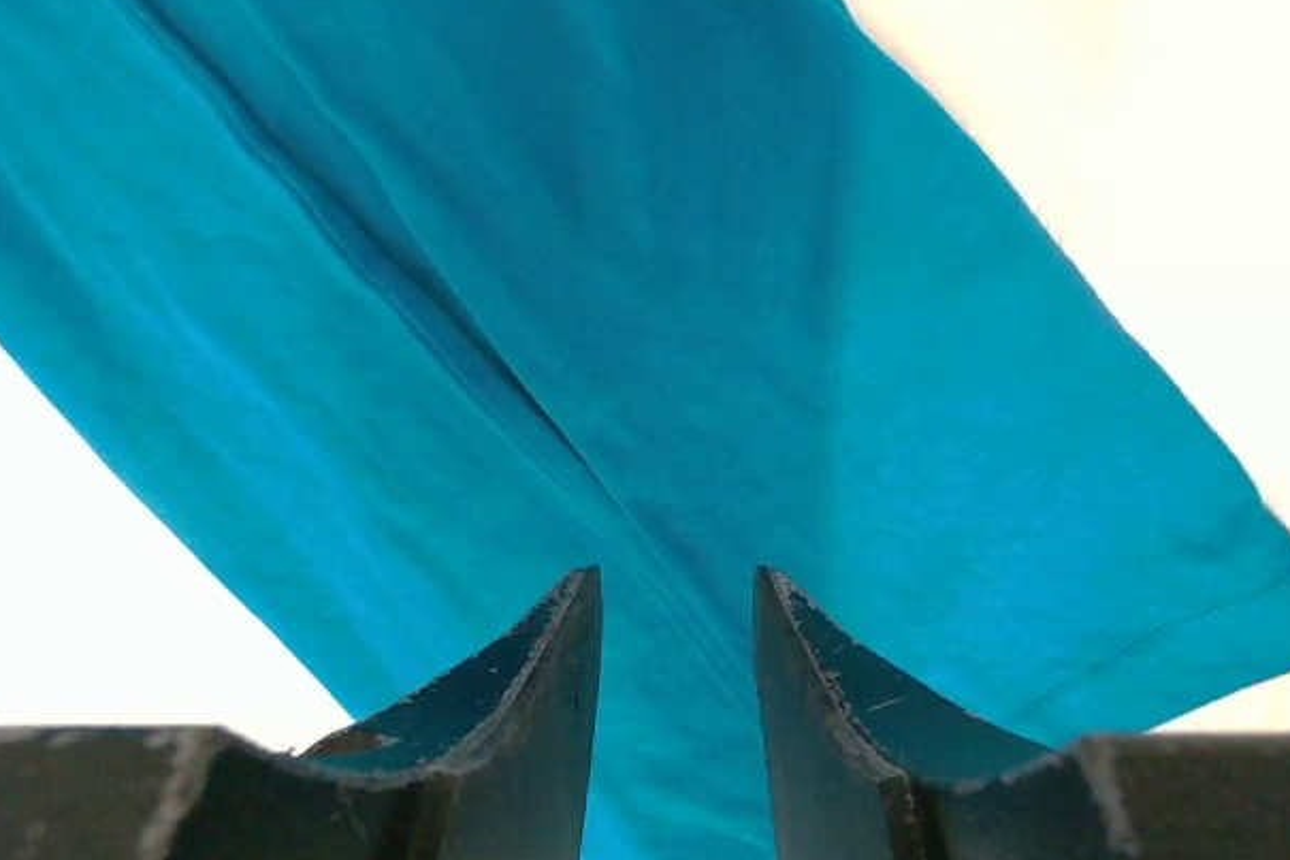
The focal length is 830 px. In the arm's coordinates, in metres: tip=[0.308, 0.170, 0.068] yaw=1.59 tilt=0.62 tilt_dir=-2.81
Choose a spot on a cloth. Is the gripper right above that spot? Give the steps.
Cloth: pixel (630, 274)
Going straight down, the gripper lands at: (713, 487)
Offset right in the image ≈ -0.017 m
Offset up in the image ≈ 0.050 m
Image right, in the arm's axes = (cos(yaw), sin(yaw)) = (cos(1.59), sin(1.59)) = (-0.019, 1.000)
Image up, in the arm's axes = (-sin(yaw), cos(yaw)) = (-1.000, -0.019)
Move = offset right * image right + offset up * image up = -0.017 * (-0.019, 1.000) + 0.050 * (-1.000, -0.019) = (-0.050, -0.018) m
Goal = tip + move = (0.308, 0.170) + (-0.050, -0.018) = (0.258, 0.152) m
Length of the move = sqrt((-0.050)^2 + (-0.018)^2) = 0.053 m
Lined up (within 0.02 m)? 0.053 >= 0.02, so no
